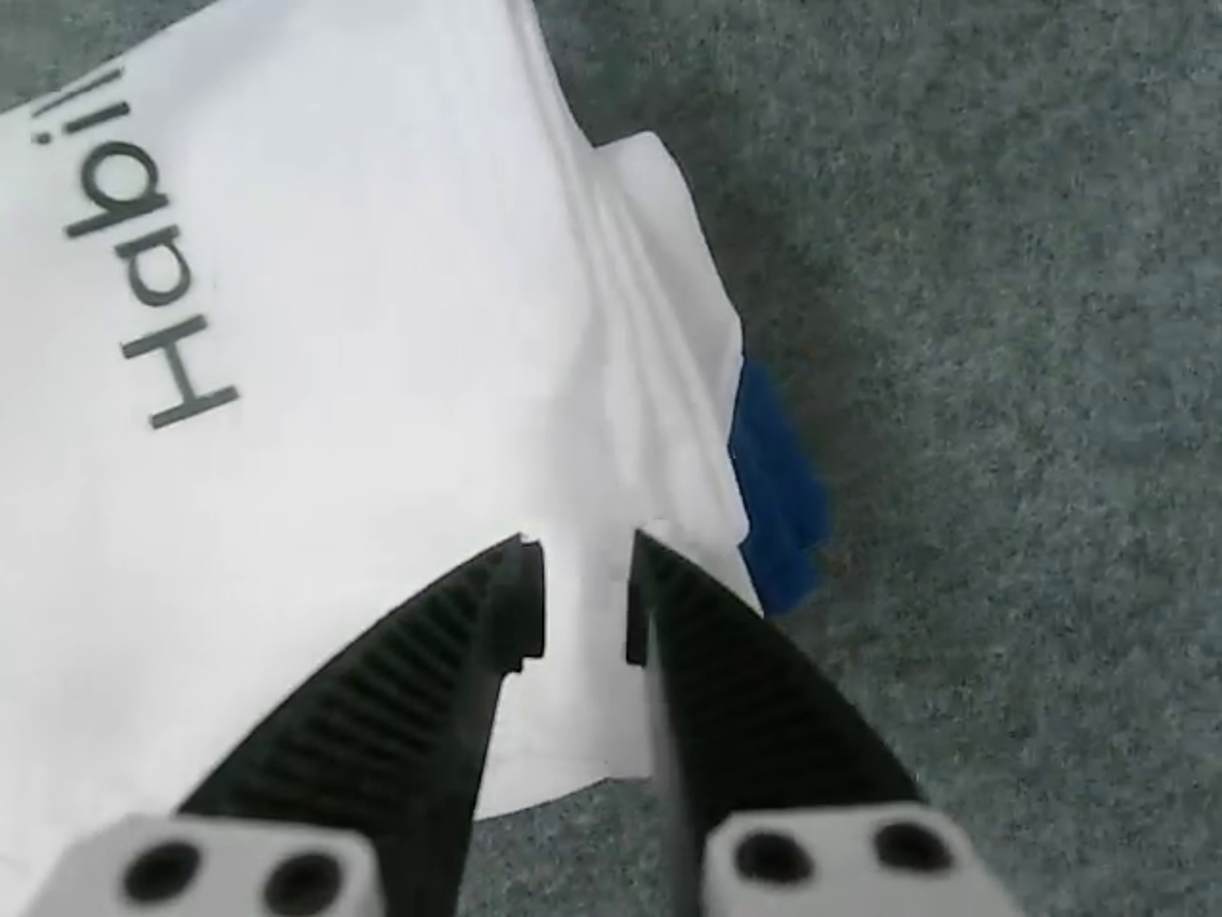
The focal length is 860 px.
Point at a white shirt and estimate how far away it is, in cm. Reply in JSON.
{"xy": [308, 384], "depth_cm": 16.9}
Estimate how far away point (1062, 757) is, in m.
0.225
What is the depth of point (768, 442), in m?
0.196
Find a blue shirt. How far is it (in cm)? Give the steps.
Location: (774, 488)
Edges: (765, 367), (793, 608)
Size in the image = √((793 - 765)² + (608 - 367)²) = 243 px
Real size ≈ 5.6 cm
Depth = focal length × real size / size in the image = 860 × 5.6 / 243 = 19.8 cm
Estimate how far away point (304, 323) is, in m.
0.171
